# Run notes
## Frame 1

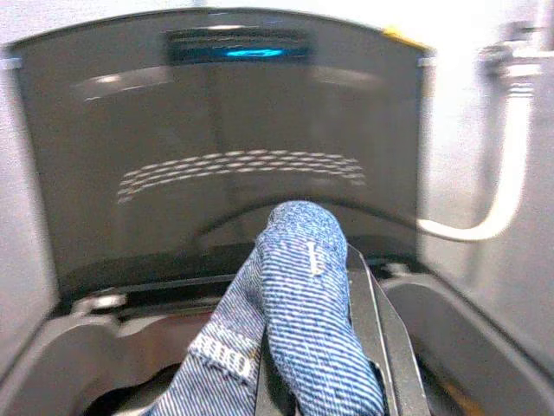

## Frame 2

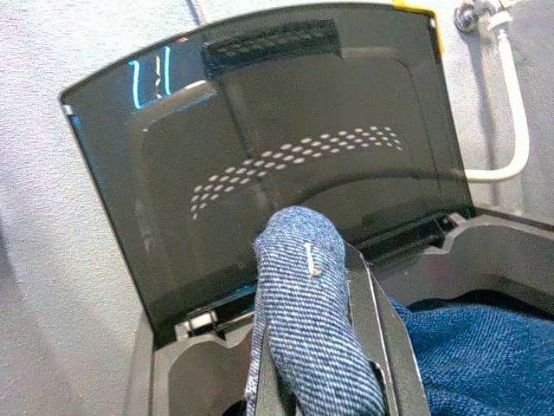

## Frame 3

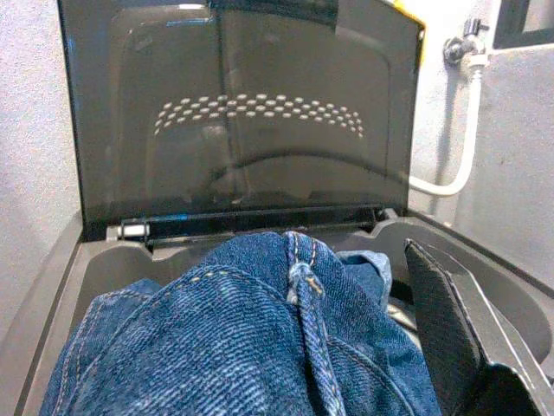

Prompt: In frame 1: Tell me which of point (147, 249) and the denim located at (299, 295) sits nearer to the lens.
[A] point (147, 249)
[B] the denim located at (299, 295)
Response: [B] the denim located at (299, 295)

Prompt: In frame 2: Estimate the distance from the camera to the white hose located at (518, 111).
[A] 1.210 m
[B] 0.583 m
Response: [B] 0.583 m

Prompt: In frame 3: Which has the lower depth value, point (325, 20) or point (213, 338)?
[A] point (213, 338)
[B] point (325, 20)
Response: [A] point (213, 338)

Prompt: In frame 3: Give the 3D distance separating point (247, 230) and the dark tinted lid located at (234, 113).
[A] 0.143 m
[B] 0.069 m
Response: [A] 0.143 m

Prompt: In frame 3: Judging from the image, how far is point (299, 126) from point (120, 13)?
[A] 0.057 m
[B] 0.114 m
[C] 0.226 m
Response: [C] 0.226 m

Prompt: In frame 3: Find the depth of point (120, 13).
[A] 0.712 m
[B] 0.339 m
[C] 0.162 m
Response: [B] 0.339 m

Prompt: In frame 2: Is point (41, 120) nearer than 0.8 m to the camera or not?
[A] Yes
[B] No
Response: [A] Yes

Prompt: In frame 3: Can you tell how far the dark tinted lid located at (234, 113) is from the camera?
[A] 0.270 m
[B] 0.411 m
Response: [B] 0.411 m

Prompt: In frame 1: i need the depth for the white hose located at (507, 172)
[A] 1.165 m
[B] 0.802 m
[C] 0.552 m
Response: [C] 0.552 m

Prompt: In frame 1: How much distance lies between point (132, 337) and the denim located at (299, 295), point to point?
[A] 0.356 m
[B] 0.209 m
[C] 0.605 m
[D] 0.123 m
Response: [A] 0.356 m

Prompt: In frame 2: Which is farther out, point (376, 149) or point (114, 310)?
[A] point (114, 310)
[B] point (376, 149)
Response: [A] point (114, 310)

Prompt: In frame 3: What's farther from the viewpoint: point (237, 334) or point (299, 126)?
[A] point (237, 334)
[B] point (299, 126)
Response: [B] point (299, 126)

